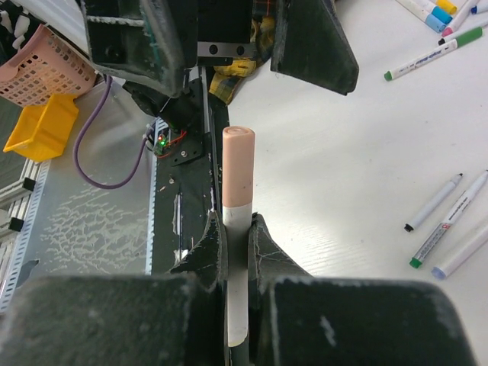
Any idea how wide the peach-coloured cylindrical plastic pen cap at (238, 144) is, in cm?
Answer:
My estimate is 1.1 cm.
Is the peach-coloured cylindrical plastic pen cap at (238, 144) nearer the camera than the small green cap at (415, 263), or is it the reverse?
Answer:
It's the peach-coloured cylindrical plastic pen cap.
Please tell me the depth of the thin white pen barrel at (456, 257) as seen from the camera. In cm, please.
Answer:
Estimated at 29.3 cm.
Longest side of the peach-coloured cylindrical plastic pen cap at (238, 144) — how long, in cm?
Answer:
That's around 3.1 cm.
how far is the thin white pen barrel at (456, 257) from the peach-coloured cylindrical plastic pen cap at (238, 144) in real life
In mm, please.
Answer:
Roughly 297 mm.
